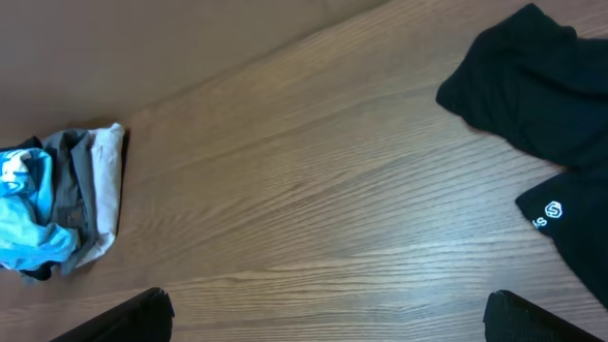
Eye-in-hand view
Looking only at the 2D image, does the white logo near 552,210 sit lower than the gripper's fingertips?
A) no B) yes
A
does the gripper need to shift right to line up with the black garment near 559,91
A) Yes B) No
A
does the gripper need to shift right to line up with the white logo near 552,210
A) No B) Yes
B
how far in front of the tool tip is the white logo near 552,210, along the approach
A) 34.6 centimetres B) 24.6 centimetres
B
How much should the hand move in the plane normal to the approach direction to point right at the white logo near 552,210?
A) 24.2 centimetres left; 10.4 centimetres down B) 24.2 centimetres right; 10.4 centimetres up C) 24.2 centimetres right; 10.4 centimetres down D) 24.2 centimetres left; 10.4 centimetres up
C
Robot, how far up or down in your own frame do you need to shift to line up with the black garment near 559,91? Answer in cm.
1.2 centimetres up
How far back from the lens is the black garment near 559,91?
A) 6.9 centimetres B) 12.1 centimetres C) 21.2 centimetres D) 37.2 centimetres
D
